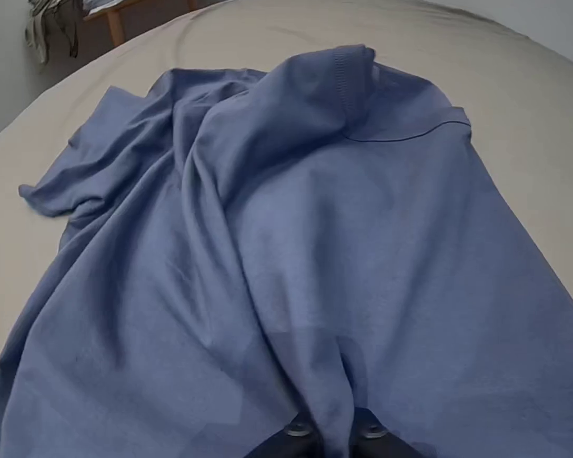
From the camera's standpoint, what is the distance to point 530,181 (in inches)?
7.18

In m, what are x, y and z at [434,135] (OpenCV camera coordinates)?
(0.111, -0.078, 0.210)

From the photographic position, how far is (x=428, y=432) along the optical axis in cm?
10.5

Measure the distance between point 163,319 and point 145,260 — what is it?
0.143 feet

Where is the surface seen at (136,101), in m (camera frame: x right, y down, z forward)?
(-0.167, -0.142, 0.292)

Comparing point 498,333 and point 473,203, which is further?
point 473,203

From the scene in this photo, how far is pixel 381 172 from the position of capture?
0.195 metres

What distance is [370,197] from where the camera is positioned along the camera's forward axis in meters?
0.181

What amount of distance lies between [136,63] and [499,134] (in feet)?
1.719

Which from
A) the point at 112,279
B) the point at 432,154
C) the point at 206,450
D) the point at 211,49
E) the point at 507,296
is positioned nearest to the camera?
the point at 206,450

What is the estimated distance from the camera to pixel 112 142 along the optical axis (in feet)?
0.808

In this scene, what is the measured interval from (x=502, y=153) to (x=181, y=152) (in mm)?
256

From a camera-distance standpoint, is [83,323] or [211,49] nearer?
[83,323]

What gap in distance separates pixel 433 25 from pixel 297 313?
0.752 metres

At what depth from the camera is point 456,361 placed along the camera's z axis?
0.122m

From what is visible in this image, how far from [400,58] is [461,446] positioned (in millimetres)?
429

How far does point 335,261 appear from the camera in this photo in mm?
155

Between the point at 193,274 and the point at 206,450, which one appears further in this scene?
the point at 193,274

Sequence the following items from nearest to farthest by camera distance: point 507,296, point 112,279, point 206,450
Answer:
point 206,450, point 507,296, point 112,279

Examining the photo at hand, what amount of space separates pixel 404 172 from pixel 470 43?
0.533 m

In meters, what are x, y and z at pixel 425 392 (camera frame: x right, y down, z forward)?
(0.065, 0.077, 0.116)

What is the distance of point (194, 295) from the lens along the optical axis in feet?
0.516

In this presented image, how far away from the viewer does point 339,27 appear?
0.466 meters
